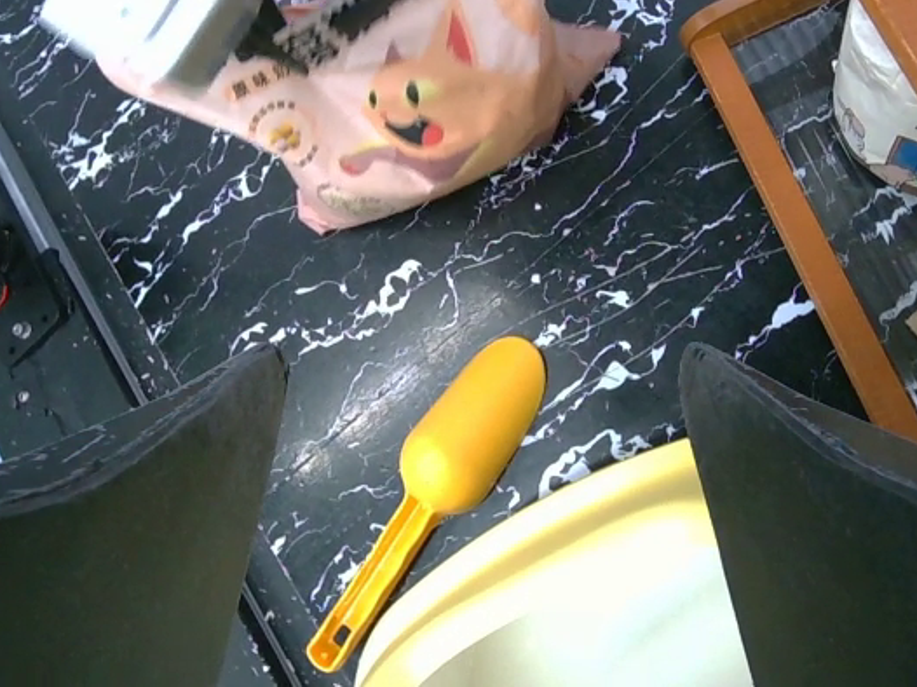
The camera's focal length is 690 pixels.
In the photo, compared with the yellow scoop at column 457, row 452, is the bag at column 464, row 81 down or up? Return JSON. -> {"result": "up"}
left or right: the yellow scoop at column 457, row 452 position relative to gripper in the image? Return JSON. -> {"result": "left"}
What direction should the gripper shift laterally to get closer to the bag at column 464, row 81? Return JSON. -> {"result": "left"}
